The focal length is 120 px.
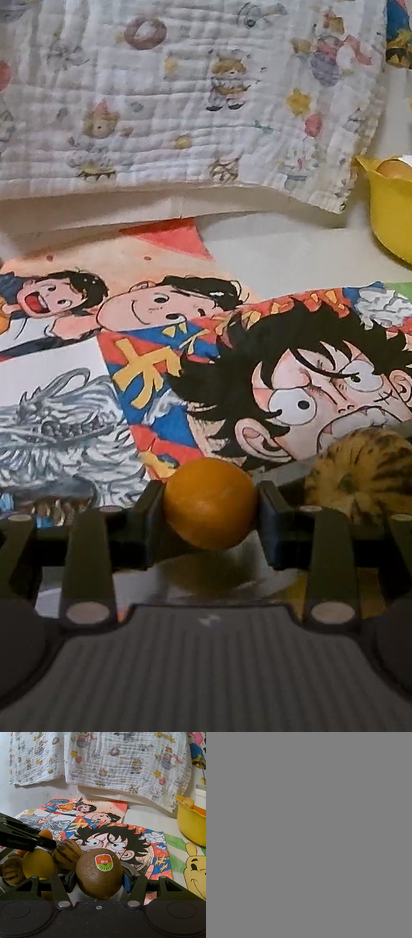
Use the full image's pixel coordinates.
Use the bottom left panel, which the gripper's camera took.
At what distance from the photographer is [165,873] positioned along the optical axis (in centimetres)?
17.4

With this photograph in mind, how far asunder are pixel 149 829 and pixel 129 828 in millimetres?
59

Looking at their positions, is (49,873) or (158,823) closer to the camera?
(49,873)

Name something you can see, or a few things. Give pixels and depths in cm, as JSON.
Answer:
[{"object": "yellow bowl", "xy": [197, 830], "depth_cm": 23.4}, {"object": "brown kiwi", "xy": [99, 874], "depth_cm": 10.3}, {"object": "yellow fruit", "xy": [38, 865], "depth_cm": 14.5}, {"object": "counter", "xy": [142, 814], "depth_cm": 41.5}]

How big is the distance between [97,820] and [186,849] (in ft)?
0.896

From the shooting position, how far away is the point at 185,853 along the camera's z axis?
23.6cm

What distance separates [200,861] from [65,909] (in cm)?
30.7

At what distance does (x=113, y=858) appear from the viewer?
0.382ft

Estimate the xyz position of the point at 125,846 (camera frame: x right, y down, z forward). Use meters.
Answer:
(0.051, 0.024, 0.257)

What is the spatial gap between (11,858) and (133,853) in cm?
22.9

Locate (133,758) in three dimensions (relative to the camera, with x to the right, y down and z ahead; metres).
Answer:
(0.106, -0.261, 0.334)

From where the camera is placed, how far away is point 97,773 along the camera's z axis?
393 millimetres

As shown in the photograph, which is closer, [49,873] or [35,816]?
[49,873]

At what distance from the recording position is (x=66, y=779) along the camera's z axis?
0.401 m

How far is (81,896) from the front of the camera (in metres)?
0.153

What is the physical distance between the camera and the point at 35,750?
1.364ft

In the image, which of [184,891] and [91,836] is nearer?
[184,891]

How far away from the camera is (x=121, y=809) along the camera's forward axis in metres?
0.439
